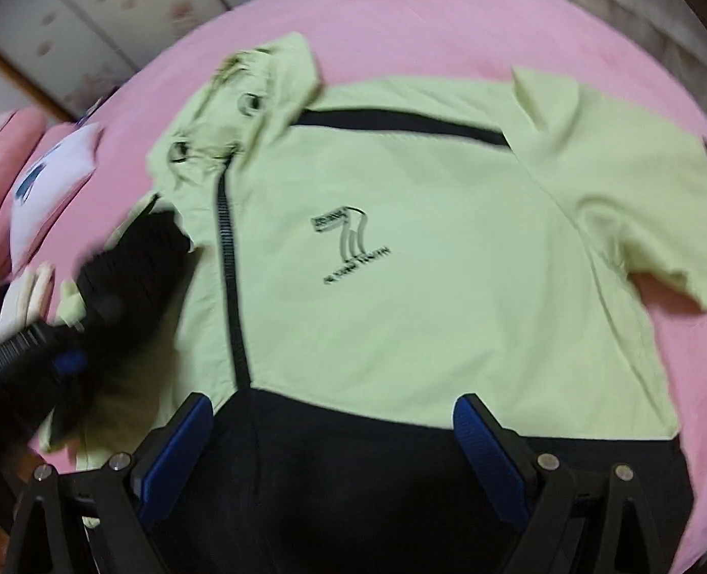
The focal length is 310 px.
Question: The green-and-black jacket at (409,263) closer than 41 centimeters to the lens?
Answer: yes

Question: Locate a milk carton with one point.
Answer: I can't answer that: there isn't a milk carton in the photo.

